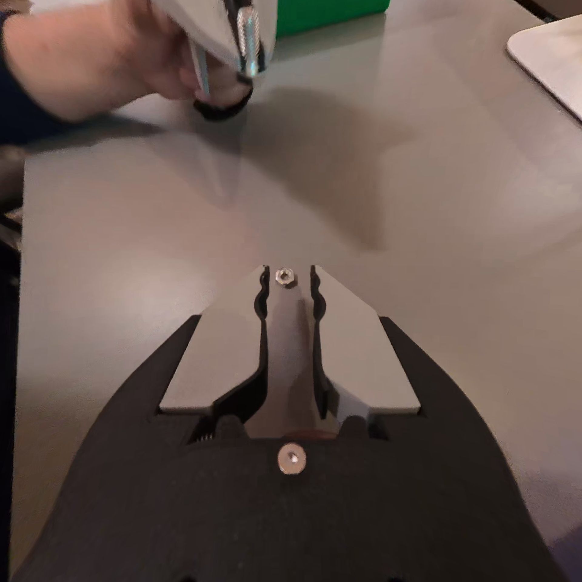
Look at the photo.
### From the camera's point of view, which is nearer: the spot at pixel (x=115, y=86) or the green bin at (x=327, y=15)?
The spot at pixel (x=115, y=86)

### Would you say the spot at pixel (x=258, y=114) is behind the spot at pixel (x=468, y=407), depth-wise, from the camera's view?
Yes

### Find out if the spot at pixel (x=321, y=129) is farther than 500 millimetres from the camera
No

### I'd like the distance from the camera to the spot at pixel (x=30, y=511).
147 millimetres

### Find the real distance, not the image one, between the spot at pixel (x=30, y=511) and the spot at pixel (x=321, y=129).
358 millimetres

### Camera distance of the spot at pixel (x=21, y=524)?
144 millimetres

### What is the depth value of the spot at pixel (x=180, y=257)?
200 millimetres

